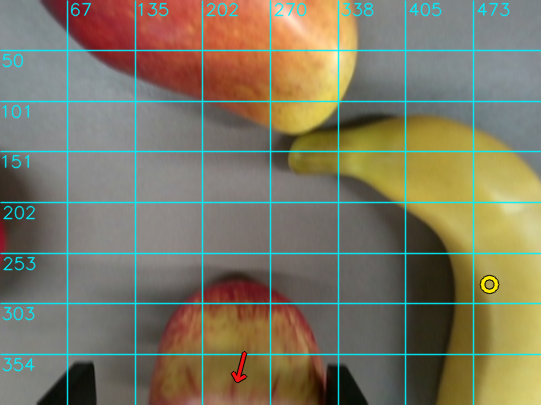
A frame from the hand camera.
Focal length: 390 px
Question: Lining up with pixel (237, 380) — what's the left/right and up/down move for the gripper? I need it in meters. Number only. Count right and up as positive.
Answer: [0.011, 0.017]

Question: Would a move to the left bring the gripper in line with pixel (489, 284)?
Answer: No.

